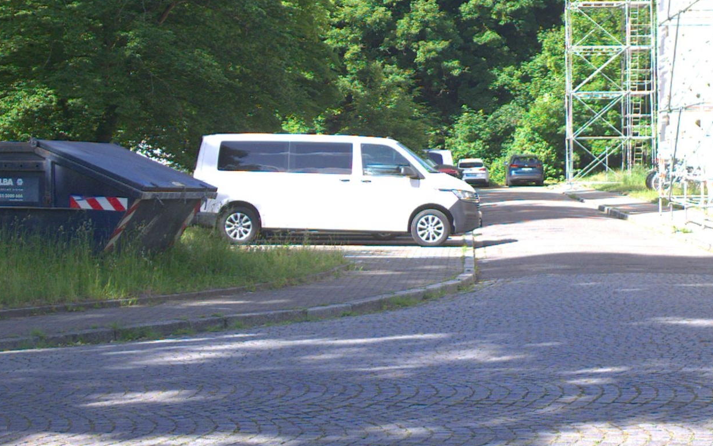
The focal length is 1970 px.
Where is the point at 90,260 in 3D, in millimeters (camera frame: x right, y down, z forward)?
(-2839, 398, 21038)

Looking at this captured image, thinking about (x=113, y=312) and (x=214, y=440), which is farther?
(x=113, y=312)

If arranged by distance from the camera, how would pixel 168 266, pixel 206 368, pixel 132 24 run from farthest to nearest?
pixel 132 24 → pixel 168 266 → pixel 206 368

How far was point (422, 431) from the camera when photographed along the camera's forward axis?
10.7 metres

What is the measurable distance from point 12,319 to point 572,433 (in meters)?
9.43

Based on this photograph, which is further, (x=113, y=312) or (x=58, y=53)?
(x=58, y=53)

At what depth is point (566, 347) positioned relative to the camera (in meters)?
15.3

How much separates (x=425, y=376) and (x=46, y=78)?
40884 mm

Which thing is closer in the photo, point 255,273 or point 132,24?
point 255,273

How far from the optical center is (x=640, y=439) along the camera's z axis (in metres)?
10.3

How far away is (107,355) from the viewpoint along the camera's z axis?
1546cm

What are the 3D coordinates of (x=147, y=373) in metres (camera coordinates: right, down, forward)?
(-1.46, 1.04, 13.78)

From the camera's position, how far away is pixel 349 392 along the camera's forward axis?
1234cm

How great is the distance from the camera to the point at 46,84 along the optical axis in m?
50.4

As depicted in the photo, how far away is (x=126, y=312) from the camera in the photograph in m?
19.6

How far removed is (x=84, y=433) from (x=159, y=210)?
11.0 m

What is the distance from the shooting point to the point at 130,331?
59.1ft

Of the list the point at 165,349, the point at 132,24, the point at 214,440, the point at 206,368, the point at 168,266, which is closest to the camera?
the point at 214,440

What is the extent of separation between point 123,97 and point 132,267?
30.6 m

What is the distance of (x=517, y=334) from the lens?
16796 mm

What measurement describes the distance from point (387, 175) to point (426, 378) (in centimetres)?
2196

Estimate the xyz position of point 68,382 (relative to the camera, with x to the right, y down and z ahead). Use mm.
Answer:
(-1914, 1050, 13127)

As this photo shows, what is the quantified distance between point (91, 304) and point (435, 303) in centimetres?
397
